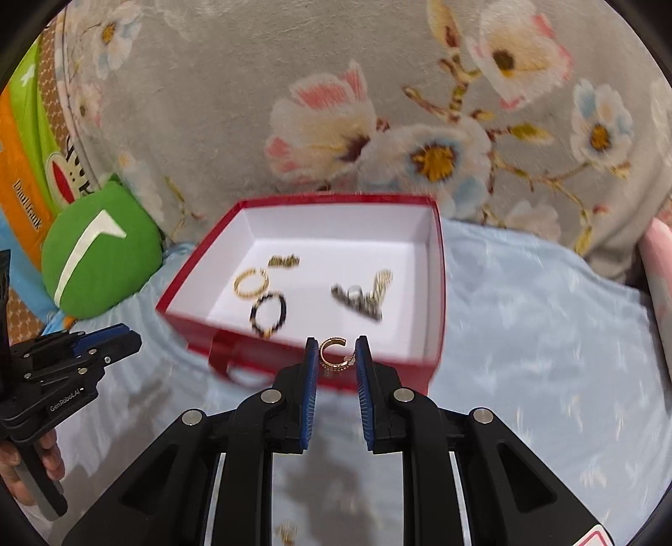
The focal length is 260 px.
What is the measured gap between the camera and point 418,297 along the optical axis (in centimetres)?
33.4

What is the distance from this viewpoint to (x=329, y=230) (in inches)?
16.77

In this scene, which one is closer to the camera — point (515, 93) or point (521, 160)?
point (515, 93)

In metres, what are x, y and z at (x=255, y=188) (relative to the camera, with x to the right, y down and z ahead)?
(-0.149, -0.168, 0.431)

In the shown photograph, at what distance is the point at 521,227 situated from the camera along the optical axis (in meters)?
0.39

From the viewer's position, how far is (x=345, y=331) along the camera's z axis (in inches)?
12.47

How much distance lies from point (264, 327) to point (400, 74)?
0.38m

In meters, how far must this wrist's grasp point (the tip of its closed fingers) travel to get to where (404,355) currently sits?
0.18

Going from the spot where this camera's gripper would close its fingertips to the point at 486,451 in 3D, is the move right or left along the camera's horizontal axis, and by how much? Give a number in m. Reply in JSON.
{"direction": "right", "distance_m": 0.039}

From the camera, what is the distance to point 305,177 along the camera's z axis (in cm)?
39.9

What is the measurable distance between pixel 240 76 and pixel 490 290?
47.1 centimetres

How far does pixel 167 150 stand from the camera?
35.9 centimetres

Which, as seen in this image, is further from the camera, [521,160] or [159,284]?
[159,284]

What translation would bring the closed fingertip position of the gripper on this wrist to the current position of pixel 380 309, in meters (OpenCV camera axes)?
(0.053, -0.001, 0.197)

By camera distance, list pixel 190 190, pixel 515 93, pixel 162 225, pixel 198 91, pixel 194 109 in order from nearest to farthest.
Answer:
pixel 515 93, pixel 198 91, pixel 194 109, pixel 190 190, pixel 162 225

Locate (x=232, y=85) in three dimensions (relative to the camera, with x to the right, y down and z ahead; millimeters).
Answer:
(-154, -288, 275)

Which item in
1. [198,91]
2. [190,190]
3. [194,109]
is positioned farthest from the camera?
[190,190]

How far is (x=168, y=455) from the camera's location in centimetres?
4.9

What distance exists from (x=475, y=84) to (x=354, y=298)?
34.2 cm

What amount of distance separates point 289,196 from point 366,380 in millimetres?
361

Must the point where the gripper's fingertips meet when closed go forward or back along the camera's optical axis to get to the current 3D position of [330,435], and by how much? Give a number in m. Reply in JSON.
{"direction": "forward", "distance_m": 0.096}

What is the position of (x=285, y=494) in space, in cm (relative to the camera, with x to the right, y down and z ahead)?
(-4.9, 19.6, 17.8)

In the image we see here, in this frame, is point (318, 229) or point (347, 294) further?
point (318, 229)

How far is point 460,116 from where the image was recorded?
274 millimetres

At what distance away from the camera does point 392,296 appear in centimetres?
34.3

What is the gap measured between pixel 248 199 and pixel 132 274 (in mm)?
330

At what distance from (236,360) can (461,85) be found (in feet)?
1.46
